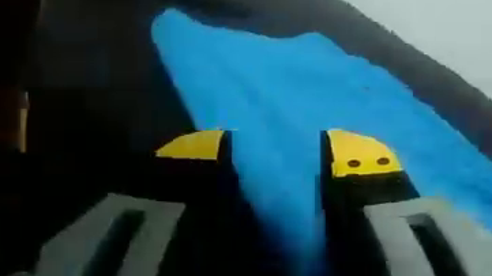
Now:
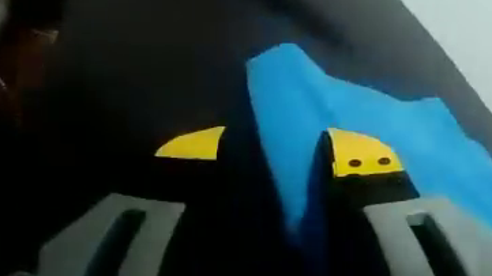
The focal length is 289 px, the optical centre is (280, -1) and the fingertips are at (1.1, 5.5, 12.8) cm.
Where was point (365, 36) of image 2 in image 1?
out of view
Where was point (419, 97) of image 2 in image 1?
[296, 34]
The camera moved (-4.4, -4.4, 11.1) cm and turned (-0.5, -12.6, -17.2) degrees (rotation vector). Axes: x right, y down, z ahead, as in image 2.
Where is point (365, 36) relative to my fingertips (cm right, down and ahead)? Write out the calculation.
Match in image 1: out of view, so can't triangulate
Depth ≈ 35.4 cm
Right of the camera ≈ 10.9 cm
Down from the camera ≈ 4.7 cm
Offset = (right, down, depth) − fingertips = (10.9, 4.7, 35.4) − (1.1, 5.5, 12.8) = (9.8, -0.8, 22.6) cm
Would closing now pinch that exact spot? no
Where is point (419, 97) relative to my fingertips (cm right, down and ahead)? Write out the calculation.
Match in image 1: (296, 34)
Lens distortion: too large to triangulate
Depth ≈ 29.4 cm
Right of the camera ≈ 16.1 cm
Down from the camera ≈ 11.4 cm
Offset = (right, down, depth) − fingertips = (16.1, 11.4, 29.4) − (1.1, 5.5, 12.8) = (15.0, 5.9, 16.6) cm
Would closing now pinch that exact spot? no
